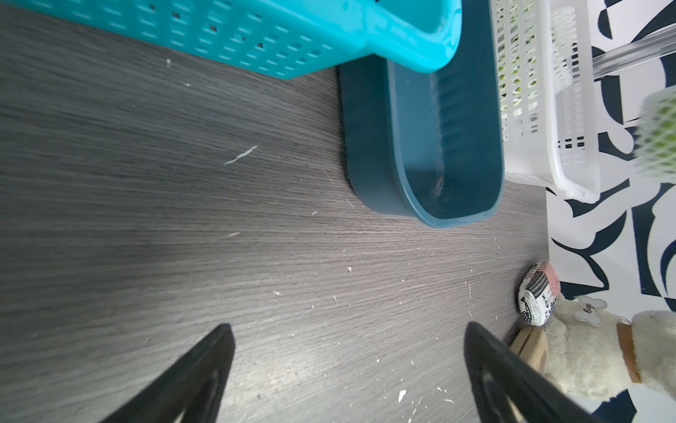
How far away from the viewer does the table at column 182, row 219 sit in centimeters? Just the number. 12.7
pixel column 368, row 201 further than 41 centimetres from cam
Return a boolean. False
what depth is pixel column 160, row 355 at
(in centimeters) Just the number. 11.8
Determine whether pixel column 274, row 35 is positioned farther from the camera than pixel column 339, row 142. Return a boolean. False
